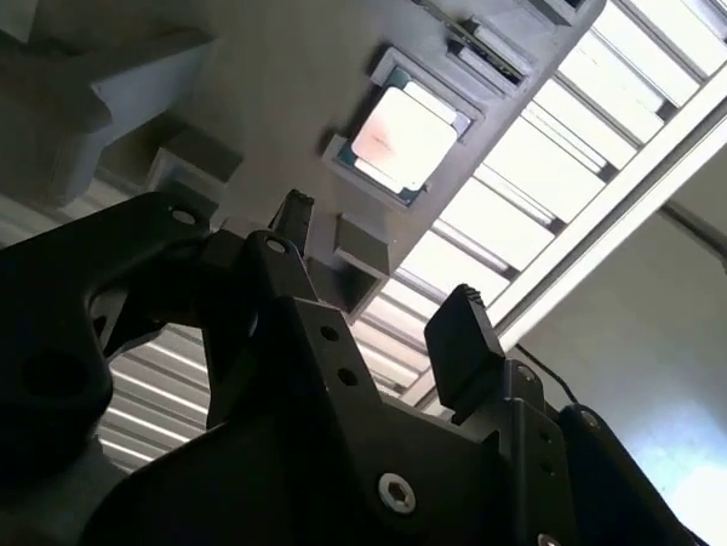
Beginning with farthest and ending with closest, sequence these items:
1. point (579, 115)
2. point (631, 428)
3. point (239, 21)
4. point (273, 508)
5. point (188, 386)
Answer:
point (631, 428) → point (188, 386) → point (579, 115) → point (239, 21) → point (273, 508)

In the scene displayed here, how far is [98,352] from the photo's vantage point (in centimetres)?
6.5

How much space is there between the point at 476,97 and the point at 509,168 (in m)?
0.048

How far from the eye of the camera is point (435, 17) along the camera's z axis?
221 mm

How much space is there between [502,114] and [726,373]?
1.630m

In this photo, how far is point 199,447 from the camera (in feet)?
0.218

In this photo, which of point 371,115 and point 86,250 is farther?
point 371,115

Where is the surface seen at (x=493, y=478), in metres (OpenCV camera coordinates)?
(0.023, 0.036, 0.083)

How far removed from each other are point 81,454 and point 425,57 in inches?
8.69

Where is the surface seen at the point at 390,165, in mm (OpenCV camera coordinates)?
(14, -54, 242)

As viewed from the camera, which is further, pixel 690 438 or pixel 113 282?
pixel 690 438

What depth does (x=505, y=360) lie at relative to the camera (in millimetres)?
121

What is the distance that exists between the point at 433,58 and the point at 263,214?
12.1 centimetres

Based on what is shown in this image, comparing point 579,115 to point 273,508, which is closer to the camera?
point 273,508

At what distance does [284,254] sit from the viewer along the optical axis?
0.355 ft

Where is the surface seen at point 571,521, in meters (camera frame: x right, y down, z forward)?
(0.033, 0.039, 0.075)

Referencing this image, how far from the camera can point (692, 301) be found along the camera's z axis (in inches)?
51.23

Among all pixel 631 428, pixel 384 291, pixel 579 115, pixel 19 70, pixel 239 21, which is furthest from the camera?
pixel 631 428

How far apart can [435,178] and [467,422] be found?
0.174 m

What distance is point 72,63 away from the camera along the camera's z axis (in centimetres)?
12.5

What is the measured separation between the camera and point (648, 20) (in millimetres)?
228

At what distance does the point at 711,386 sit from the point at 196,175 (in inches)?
68.51

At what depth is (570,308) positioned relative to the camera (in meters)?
1.322
